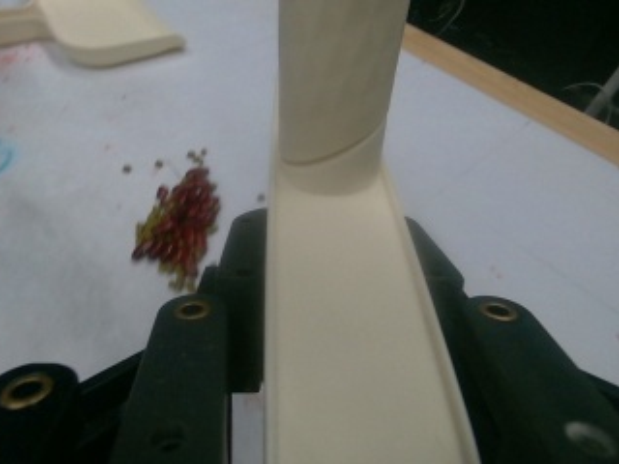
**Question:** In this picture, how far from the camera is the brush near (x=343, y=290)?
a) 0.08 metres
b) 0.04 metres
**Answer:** a)

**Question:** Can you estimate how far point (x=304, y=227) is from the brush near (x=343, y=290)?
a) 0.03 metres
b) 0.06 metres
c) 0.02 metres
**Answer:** c)

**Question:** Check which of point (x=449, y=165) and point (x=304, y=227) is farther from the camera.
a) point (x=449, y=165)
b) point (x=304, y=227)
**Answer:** a)

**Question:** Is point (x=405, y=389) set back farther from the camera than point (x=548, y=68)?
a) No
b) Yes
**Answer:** a)

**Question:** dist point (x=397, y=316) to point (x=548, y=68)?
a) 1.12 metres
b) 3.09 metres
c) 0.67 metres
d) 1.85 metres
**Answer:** d)

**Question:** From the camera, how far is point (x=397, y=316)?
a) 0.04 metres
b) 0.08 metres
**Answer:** b)

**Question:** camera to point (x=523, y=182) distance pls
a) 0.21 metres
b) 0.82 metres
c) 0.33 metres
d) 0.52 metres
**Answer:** c)

